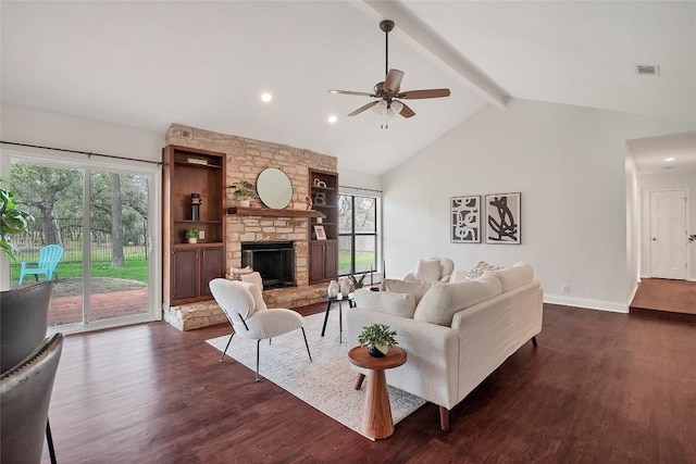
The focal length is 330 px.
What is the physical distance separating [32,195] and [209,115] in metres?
2.36

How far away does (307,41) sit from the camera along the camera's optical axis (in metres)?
4.05

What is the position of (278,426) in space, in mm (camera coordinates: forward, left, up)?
(2311, 478, -1347)

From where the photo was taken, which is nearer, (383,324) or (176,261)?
(383,324)

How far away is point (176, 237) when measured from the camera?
507 centimetres

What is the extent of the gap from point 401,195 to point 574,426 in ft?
20.7

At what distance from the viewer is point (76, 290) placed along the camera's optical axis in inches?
173

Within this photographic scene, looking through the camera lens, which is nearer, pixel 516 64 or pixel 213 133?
pixel 516 64

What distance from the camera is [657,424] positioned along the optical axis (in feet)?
7.55

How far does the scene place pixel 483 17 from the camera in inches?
128

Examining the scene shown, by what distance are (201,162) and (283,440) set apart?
4299 mm

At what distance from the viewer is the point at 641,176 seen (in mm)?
8148

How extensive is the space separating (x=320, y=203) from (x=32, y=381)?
20.5 feet

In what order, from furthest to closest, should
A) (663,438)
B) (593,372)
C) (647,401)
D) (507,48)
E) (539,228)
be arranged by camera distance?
(539,228) → (507,48) → (593,372) → (647,401) → (663,438)

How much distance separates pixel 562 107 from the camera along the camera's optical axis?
571 cm

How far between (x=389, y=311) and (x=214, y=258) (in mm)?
3544

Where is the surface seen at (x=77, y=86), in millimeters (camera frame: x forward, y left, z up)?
(3828, 3099, 1671)

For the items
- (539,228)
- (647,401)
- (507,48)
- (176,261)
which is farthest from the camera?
(539,228)

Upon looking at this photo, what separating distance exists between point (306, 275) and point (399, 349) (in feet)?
13.9

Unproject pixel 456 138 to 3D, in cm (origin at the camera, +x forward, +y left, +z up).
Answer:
(711, -231, 199)

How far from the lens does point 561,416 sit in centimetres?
240

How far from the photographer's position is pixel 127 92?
410 cm

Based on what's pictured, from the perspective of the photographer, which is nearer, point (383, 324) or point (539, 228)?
point (383, 324)
